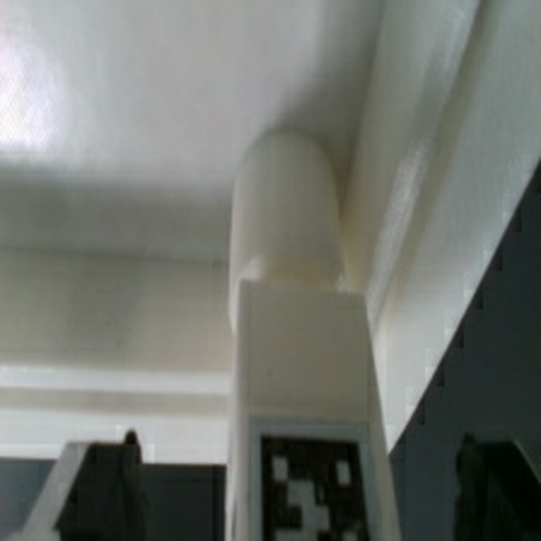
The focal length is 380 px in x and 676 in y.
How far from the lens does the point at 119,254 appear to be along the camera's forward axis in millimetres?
130

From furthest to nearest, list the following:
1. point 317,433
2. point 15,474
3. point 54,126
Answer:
point 15,474 → point 54,126 → point 317,433

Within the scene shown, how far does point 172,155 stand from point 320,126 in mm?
44

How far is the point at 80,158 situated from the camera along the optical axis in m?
0.113

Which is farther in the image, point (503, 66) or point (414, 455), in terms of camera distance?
point (414, 455)

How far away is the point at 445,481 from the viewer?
0.238 metres

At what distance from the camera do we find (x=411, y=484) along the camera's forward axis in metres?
0.238

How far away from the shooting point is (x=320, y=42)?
0.101 meters

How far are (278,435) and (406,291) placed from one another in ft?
0.182

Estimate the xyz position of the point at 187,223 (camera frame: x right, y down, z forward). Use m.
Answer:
(-0.029, -0.008, 0.126)

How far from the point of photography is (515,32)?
72mm

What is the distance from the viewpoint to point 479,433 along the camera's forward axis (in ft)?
0.700

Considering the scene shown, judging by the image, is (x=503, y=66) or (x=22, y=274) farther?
(x=22, y=274)

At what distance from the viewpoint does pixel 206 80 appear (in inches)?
4.11

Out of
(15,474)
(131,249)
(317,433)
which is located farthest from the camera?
(15,474)

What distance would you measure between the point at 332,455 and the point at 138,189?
0.081 metres

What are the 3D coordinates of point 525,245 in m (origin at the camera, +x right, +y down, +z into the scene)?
(0.095, -0.004, 0.145)

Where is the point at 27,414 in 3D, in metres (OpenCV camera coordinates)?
(-0.078, 0.026, 0.121)

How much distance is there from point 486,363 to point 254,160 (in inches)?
5.26

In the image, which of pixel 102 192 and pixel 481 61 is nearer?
pixel 481 61

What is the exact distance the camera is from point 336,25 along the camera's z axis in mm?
99

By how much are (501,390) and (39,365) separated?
0.201 metres
